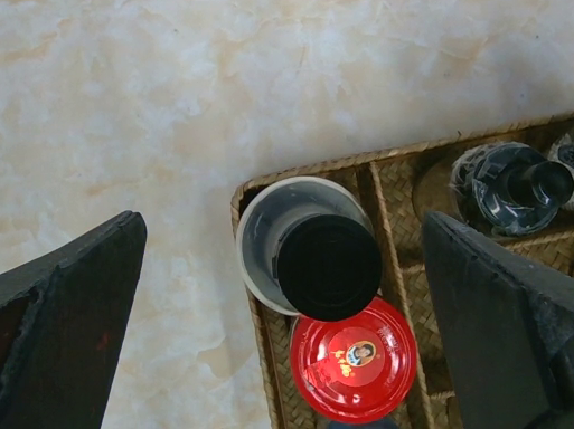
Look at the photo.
The width across the tall bottle seen at (511, 187) works out to 6.8 cm.
Relative to the camera, the tall bottle seen at (511, 187) sits at a depth of 27.3 cm.
The red lid seen at (354, 354) appears at a camera distance of 24.7 cm.
